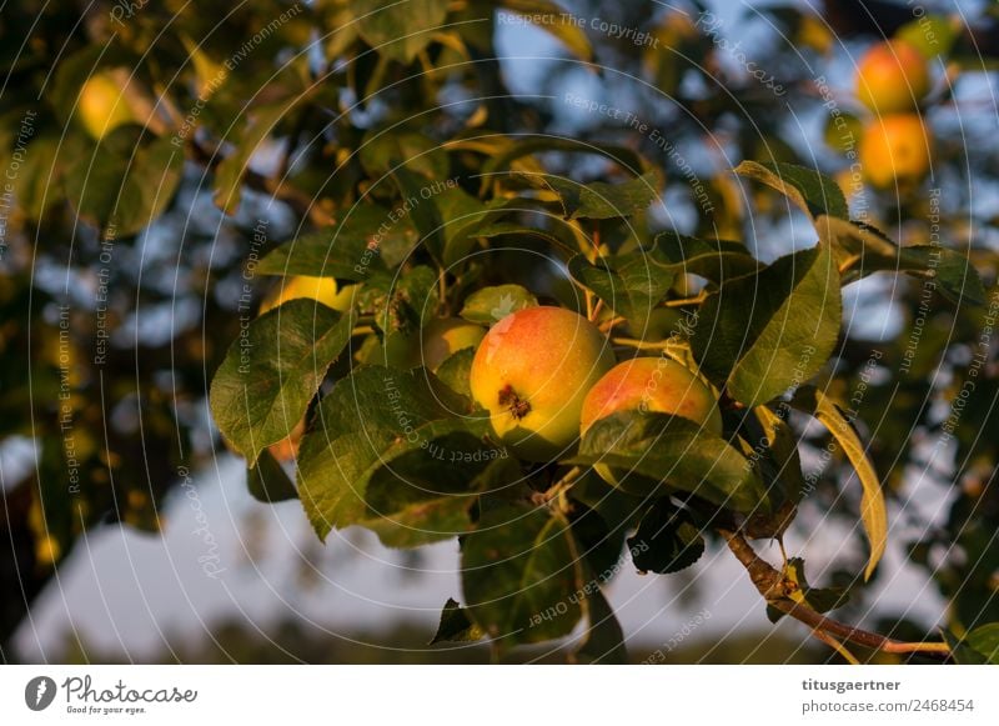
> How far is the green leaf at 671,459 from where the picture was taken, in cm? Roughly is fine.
64
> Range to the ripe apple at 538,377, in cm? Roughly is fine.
68
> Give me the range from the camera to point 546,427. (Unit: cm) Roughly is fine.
69
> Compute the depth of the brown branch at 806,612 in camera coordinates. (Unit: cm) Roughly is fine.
69
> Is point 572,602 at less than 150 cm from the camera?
yes
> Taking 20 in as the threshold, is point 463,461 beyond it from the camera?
yes
